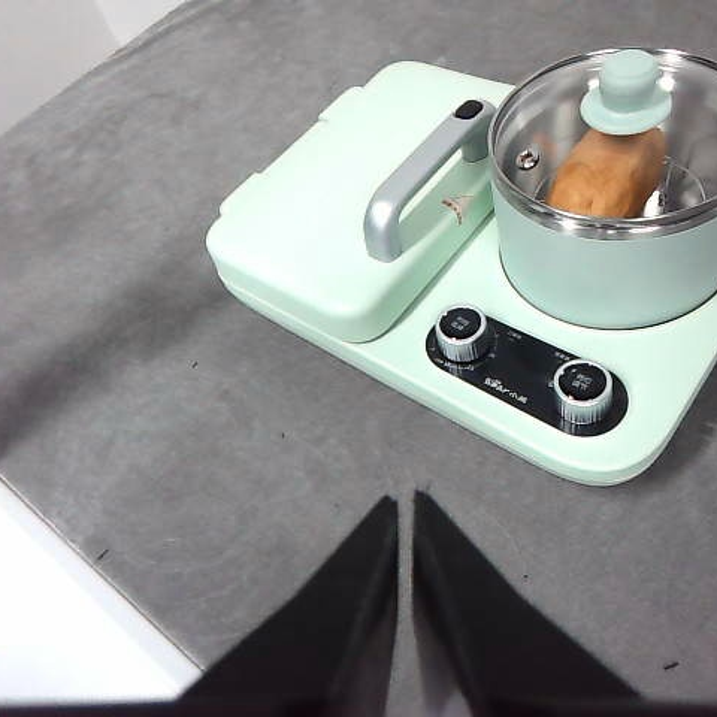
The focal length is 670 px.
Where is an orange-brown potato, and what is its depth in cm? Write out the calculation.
Location: (610, 172)
Edges: (559, 169), (660, 174)
Apparent span = √((660 − 559)² + (174 − 169)²) = 101 px
Physical span ≈ 6.1 cm
Distance from the camera = focal length × physical span / apparent span = 670 × 6.1 / 101 = 40.5 cm
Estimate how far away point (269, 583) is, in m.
0.425
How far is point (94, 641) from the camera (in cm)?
42.4
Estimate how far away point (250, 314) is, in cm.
56.3
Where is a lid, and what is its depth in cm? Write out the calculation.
Location: (634, 90)
Edges: (624, 50), (636, 235)
Apparent span = √((636 − 624)² + (235 − 50)²) = 185 px
Physical span ≈ 10.4 cm
Distance from the camera = focal length × physical span / apparent span = 670 × 10.4 / 185 = 37.7 cm
